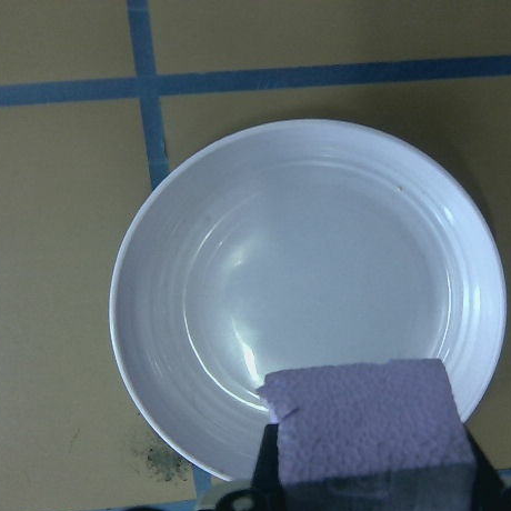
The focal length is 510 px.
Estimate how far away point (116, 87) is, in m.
0.25
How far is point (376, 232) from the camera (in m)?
0.27
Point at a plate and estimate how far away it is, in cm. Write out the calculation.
Location: (307, 243)
Endpoints: (112, 339), (492, 237)
Size in pixels = √((492 - 112)² + (339 - 237)²) = 393 px
Physical size ≈ 19.5 cm
Depth = focal length · physical size / size in pixels = 510 · 19.5 / 393 = 25.3 cm
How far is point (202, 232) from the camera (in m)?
0.26
